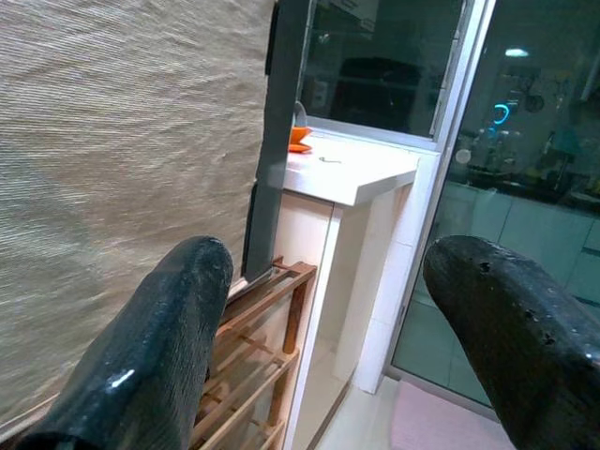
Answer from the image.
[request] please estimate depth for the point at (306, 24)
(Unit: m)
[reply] Approximately 0.45 metres.
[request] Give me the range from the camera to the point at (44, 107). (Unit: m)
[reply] Approximately 0.21 metres.
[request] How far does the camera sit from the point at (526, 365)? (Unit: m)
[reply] Approximately 0.06 metres.
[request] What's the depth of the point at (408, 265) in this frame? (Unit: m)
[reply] Approximately 1.08 metres.
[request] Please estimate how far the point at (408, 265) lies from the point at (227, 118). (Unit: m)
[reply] Approximately 0.85 metres.
